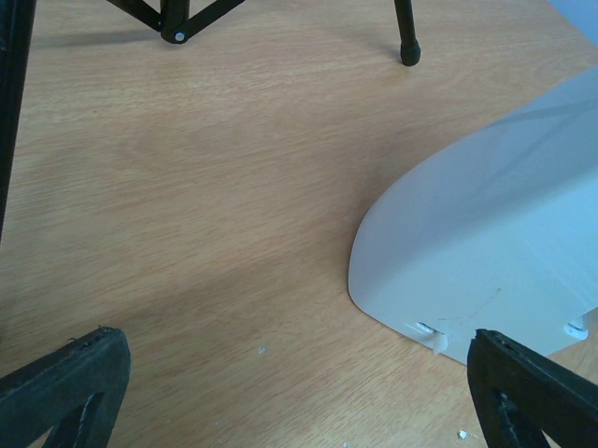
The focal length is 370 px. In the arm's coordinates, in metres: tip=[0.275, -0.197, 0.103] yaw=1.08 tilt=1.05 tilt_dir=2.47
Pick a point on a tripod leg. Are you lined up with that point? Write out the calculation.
Tripod leg: pixel (409, 47)
Where the gripper would land if it went straight down: (237, 394)
Offset right in the picture ≈ 0.124 m
Offset up in the picture ≈ 0.293 m
Picture right, in the arm's axes = (cos(yaw), sin(yaw)) = (cos(1.08), sin(1.08)) = (0.471, 0.882)
Picture up, in the arm's axes = (-sin(yaw), cos(yaw)) = (-0.882, 0.471)
Move = offset right × picture right + offset up × picture up = 0.124 × (0.471, 0.882) + 0.293 × (-0.882, 0.471) = (-0.200, 0.247) m
Goal = tip + move = (0.275, -0.197) + (-0.200, 0.247) = (0.075, 0.050) m
Length of the move = √((-0.200)² + 0.247²) = 0.318 m
Lined up (within 0.02 m)? 0.318 ≥ 0.02, so no
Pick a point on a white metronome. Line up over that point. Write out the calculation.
White metronome: pixel (480, 240)
Where the gripper would land if it went straight down: (237, 394)
Offset right in the picture ≈ 0.081 m
Offset up in the picture ≈ 0.052 m
Picture right, in the arm's axes = (cos(yaw), sin(yaw)) = (cos(1.08), sin(1.08)) = (0.471, 0.882)
Picture up, in the arm's axes = (-sin(yaw), cos(yaw)) = (-0.882, 0.471)
Move = offset right × picture right + offset up × picture up = 0.081 × (0.471, 0.882) + 0.052 × (-0.882, 0.471) = (-0.008, 0.096) m
Goal = tip + move = (0.275, -0.197) + (-0.008, 0.096) = (0.267, -0.101) m
Length of the move = √((-0.008)² + 0.096²) = 0.096 m
Lined up before moving (within 0.02 m)? 0.096 ≥ 0.02, so no
